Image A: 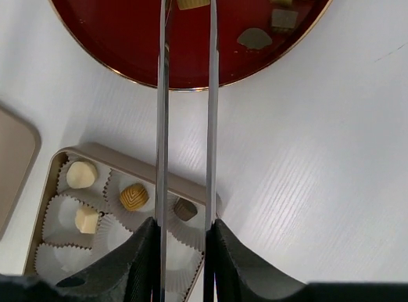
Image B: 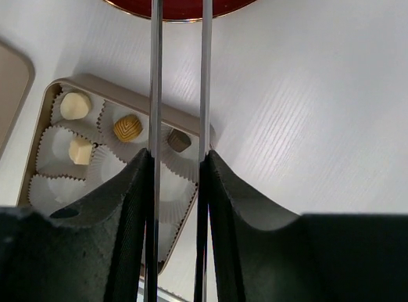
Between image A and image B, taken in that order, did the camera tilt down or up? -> down
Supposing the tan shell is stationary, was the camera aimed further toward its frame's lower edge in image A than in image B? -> no
